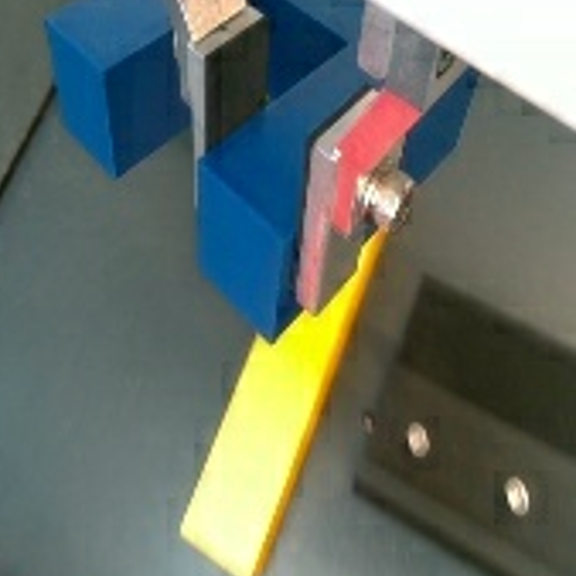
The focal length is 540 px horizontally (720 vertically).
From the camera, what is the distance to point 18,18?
0.357m

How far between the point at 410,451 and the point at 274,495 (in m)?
0.077

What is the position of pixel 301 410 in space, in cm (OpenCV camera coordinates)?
(0.6, 4.5, 25.9)

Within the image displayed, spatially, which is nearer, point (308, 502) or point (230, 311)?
point (308, 502)

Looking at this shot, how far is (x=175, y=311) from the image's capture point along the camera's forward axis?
1.050ft

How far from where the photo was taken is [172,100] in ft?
0.646

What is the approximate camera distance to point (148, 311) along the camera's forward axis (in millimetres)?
321

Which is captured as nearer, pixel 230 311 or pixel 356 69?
pixel 356 69

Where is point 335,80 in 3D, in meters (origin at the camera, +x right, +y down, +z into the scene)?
(0.015, -0.050, 0.177)

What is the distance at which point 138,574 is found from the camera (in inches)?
10.85

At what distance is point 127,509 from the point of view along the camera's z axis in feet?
0.939

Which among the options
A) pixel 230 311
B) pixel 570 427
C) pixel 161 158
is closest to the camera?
pixel 570 427

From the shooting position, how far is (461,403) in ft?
0.937

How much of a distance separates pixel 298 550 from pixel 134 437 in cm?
10.4

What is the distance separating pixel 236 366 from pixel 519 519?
157 millimetres

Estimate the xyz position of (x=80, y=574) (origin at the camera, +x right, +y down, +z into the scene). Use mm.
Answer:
(-115, 119, 277)

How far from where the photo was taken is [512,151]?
33.6cm

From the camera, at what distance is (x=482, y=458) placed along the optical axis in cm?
27.6

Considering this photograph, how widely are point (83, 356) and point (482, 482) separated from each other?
23.0cm

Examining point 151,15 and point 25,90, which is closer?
point 151,15

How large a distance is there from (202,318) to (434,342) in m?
0.131

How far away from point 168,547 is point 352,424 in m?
0.112

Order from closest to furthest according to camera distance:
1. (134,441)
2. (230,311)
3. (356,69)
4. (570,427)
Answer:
1. (356,69)
2. (570,427)
3. (134,441)
4. (230,311)
